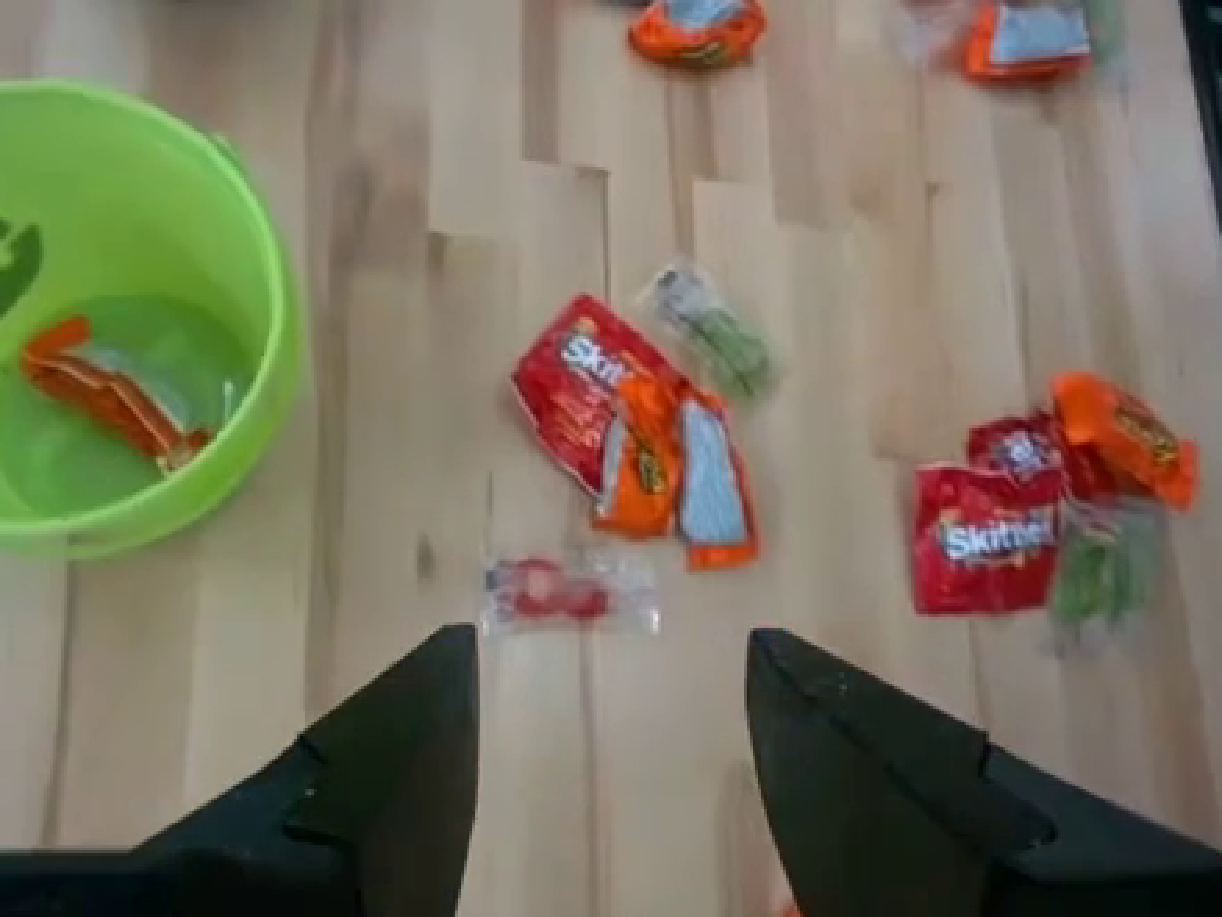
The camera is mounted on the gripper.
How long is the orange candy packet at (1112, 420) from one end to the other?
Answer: 3.4 inches
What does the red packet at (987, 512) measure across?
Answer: 2.8 inches
